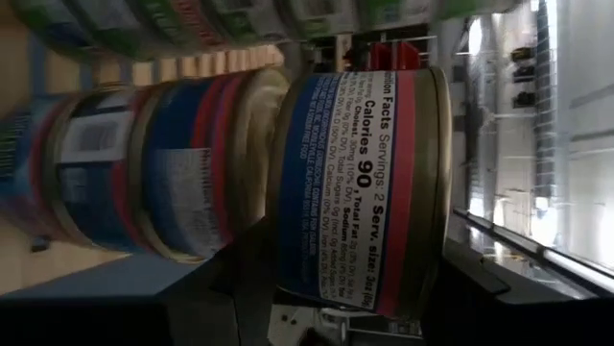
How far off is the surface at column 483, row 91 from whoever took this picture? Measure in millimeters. 3964 millimetres
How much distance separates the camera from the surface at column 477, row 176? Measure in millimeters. 4109 millimetres
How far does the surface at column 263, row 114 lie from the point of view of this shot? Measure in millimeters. 109 millimetres
